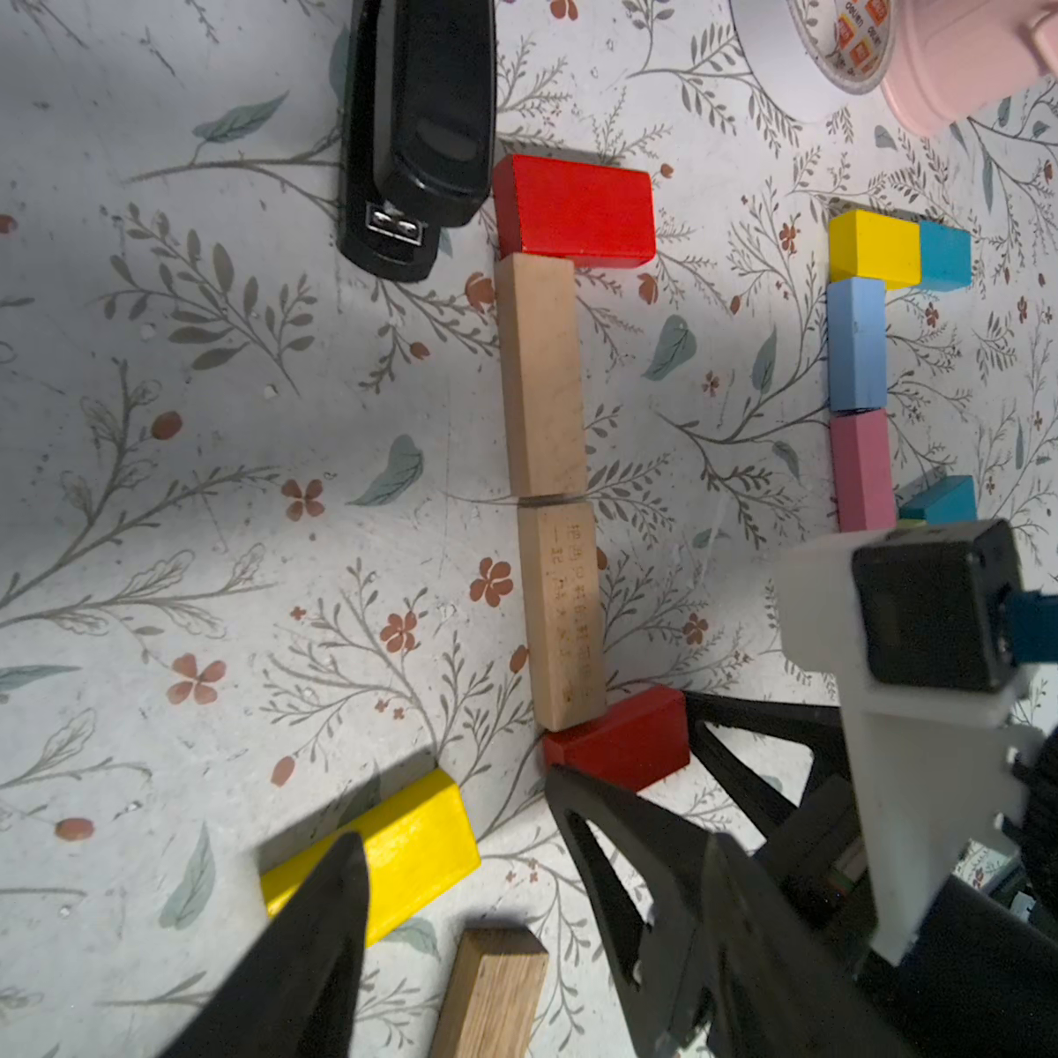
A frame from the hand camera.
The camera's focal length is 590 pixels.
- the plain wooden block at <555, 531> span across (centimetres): 2.7
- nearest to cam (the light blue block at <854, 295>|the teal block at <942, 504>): light blue block
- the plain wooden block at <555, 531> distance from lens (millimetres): 205
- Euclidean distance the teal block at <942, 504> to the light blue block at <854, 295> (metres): 0.135
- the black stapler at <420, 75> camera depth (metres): 0.143
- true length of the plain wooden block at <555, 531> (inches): 2.9
